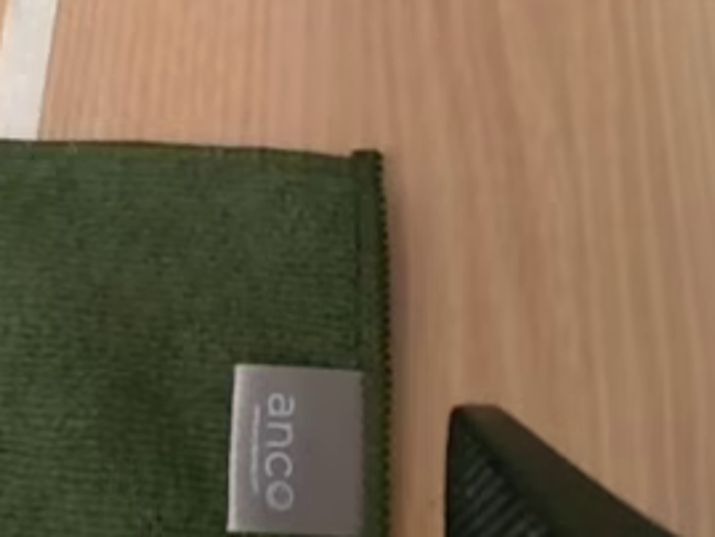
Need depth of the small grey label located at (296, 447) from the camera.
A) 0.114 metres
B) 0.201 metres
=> B
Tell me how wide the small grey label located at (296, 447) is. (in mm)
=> 26 millimetres
